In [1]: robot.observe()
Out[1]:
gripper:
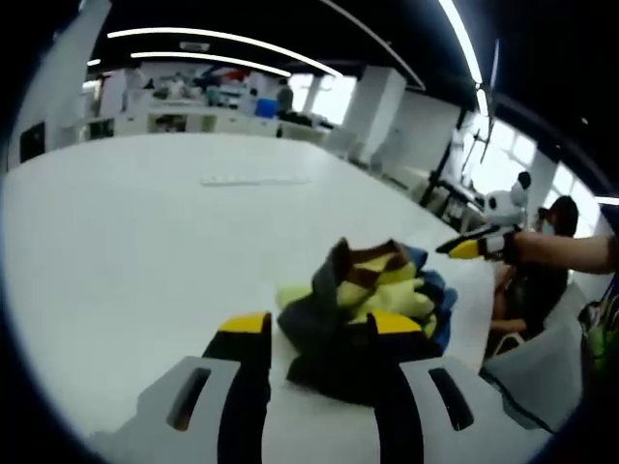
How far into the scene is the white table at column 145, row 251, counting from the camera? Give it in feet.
approximately 0.6 feet
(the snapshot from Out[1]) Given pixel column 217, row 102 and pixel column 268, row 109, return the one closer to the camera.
pixel column 268, row 109
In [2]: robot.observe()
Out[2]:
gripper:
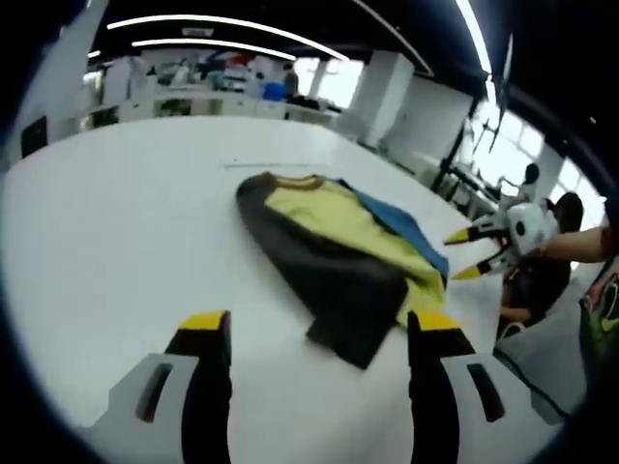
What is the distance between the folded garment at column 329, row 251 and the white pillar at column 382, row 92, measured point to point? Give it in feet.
approximately 14.8 feet
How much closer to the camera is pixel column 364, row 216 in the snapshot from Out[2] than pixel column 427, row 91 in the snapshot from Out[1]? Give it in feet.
10.7 feet
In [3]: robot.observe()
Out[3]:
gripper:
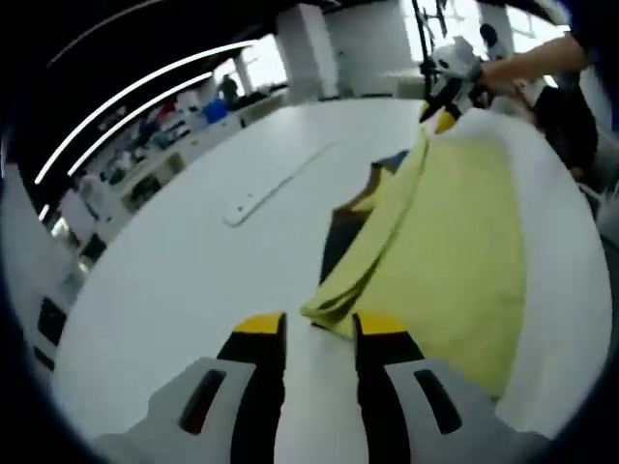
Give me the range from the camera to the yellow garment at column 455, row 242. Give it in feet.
approximately 0.6 feet
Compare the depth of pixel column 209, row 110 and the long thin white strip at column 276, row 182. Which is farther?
pixel column 209, row 110
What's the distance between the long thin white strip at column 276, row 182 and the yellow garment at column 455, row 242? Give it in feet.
approximately 1.0 feet
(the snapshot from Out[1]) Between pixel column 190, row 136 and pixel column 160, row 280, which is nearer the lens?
pixel column 160, row 280
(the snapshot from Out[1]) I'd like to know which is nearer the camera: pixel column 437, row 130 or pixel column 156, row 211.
pixel column 156, row 211
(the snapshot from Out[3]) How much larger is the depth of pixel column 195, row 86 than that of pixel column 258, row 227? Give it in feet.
approximately 12.5 feet
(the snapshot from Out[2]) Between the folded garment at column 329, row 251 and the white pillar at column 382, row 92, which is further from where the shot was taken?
the white pillar
